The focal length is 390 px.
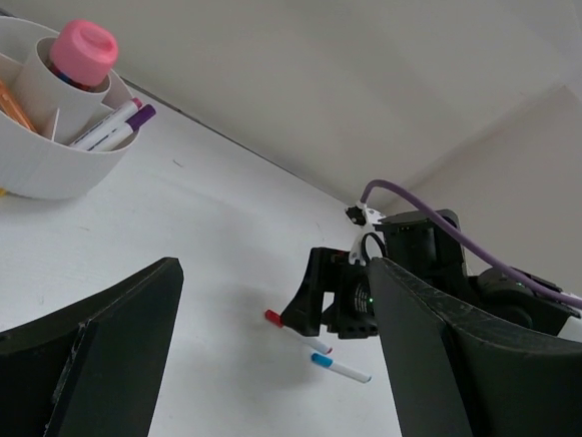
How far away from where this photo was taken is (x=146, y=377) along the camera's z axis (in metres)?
0.11

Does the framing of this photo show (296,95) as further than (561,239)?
No

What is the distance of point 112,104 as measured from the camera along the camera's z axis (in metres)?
0.40

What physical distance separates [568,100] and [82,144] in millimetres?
917

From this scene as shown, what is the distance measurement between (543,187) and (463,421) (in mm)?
895

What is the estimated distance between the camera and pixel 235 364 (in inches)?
16.98

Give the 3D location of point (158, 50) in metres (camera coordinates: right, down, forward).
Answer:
(-0.196, -0.248, 0.578)

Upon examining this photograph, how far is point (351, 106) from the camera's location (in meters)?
0.74

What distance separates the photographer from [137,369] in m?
0.11

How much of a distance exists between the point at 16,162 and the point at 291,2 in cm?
42.5

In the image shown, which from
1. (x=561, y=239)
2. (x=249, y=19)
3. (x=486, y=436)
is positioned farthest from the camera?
(x=561, y=239)

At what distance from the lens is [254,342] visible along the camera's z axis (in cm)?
47.1

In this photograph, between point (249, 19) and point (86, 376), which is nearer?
point (86, 376)

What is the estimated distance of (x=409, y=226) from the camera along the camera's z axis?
1.187 feet

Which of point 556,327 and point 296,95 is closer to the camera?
point 556,327

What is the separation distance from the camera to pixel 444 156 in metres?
0.93

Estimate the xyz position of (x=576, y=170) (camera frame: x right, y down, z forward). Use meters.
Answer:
(0.568, -0.095, 0.775)

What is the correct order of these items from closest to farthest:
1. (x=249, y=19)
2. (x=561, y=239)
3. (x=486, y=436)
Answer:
(x=486, y=436)
(x=249, y=19)
(x=561, y=239)

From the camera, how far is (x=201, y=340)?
416 millimetres

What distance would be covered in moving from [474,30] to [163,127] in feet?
1.78

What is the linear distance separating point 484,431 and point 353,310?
1.214 feet

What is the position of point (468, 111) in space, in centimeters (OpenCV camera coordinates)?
(37.4, -22.5, 82.4)

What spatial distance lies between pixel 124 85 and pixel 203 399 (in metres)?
0.33
